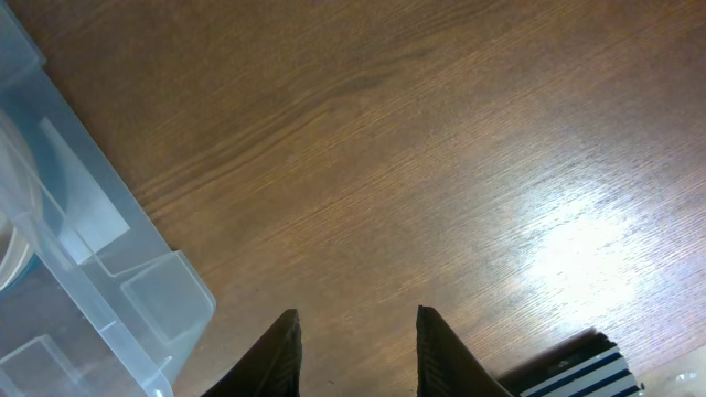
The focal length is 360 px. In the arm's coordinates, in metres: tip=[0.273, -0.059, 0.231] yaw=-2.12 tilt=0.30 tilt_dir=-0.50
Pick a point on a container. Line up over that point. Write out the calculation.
Container: pixel (70, 227)
Going straight down, the gripper lands at: (355, 200)
Offset right in the image ~ -0.273 m
Offset up in the image ~ -0.027 m
Image right, in the arm's axes = (cos(yaw), sin(yaw)) = (cos(-2.12), sin(-2.12)) = (-0.522, -0.853)
Image up, in the arm's axes = (-sin(yaw), cos(yaw)) = (0.853, -0.522)
Move = offset right * image right + offset up * image up = -0.273 * (-0.522, -0.853) + (-0.027) * (0.853, -0.522) = (0.119, 0.247) m
Goal = tip + move = (0.273, -0.059) + (0.119, 0.247) = (0.392, 0.188) m
Distance to move = sqrt(0.119**2 + 0.247**2) = 0.274 m
Already lined up (within 0.02 m)? 0.274 >= 0.02, so no
